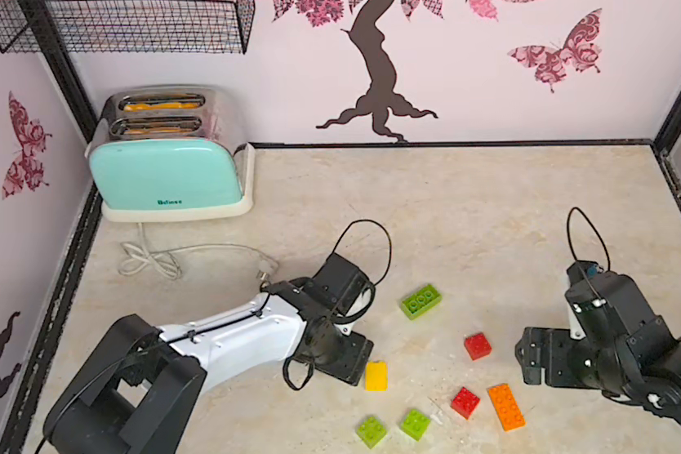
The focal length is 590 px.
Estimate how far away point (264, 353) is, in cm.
61.0
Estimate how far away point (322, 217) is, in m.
1.12
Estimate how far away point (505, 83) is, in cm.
117.4
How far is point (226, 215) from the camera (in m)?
1.11
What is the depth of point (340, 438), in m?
0.86
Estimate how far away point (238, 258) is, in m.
1.05
